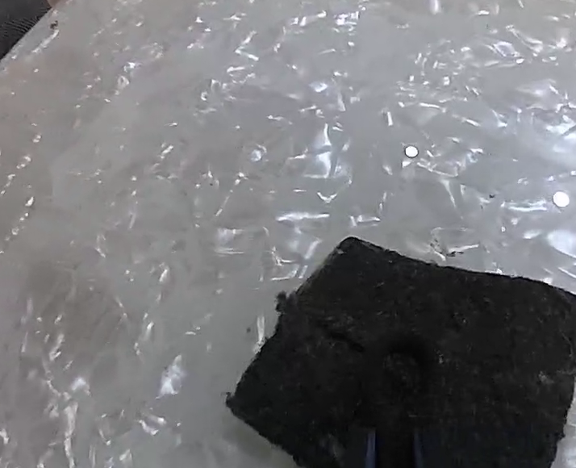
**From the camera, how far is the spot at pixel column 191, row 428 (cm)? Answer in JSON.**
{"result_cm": 13.8}

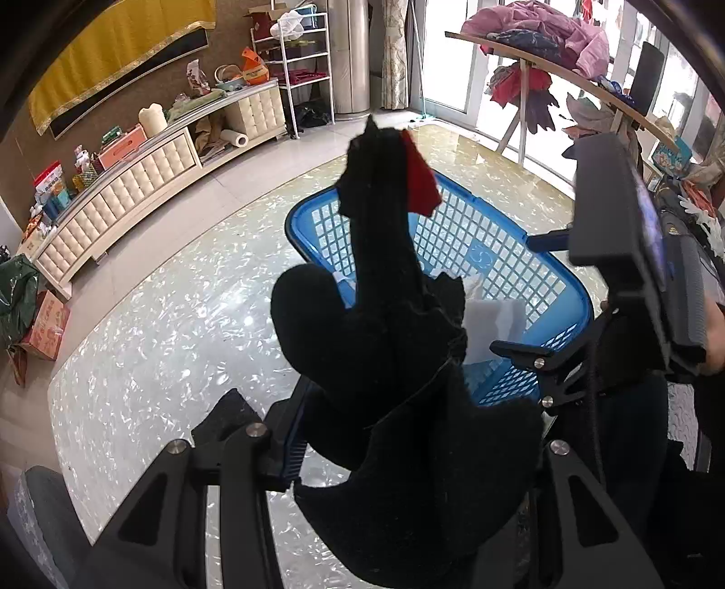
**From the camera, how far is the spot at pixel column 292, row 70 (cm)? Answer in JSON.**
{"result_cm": 121.8}

